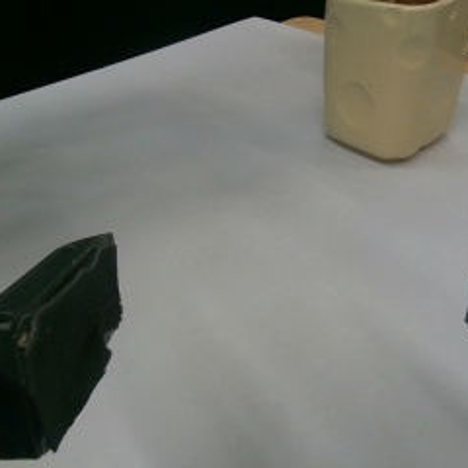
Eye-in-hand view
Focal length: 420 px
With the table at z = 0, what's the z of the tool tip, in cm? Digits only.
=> 10.2
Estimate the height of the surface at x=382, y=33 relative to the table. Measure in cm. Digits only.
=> 9.3
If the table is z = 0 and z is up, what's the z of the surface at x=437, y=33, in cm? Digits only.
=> 9.2
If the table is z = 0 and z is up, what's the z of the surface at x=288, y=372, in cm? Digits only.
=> 0.0
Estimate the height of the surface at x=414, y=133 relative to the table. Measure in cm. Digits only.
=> 2.4
